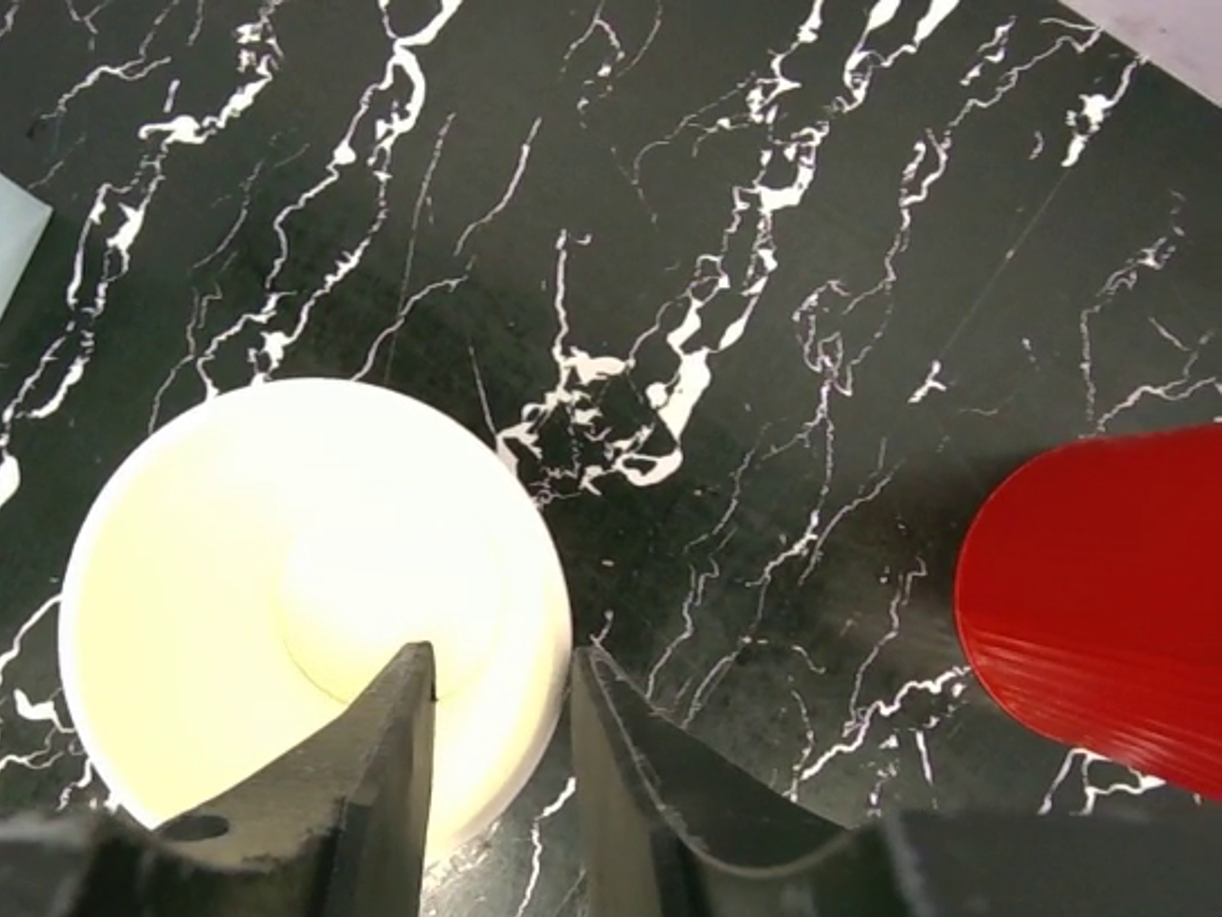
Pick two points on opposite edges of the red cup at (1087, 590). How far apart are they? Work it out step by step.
Physical size ~ 9.5 cm
Opposite edges: (1087, 441), (1087, 749)
Size in pixels = 749 - 441 = 308 px
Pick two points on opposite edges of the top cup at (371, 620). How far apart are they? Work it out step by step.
Physical size ~ 8.7 cm
Opposite edges: (66, 579), (569, 647)
Size in pixels = sqrt((569 - 66)**2 + (647 - 579)**2) = 508 px
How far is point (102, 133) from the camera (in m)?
0.302
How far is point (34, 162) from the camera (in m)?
0.303
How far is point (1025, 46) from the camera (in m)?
0.295
